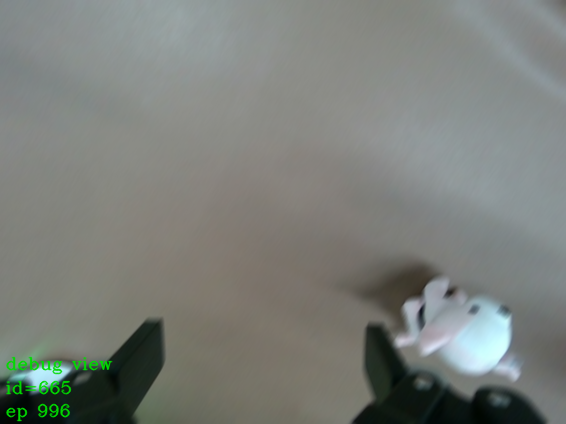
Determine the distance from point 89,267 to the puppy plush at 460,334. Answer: 58.3 centimetres
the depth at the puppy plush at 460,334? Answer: 46.2 centimetres
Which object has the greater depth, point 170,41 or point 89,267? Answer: point 89,267
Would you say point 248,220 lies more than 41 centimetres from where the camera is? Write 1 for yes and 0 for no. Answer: 1
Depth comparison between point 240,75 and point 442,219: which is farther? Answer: point 442,219
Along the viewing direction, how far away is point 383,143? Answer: 51.8 centimetres
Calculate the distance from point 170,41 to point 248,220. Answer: 27.9 centimetres
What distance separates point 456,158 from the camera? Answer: 53.0 centimetres
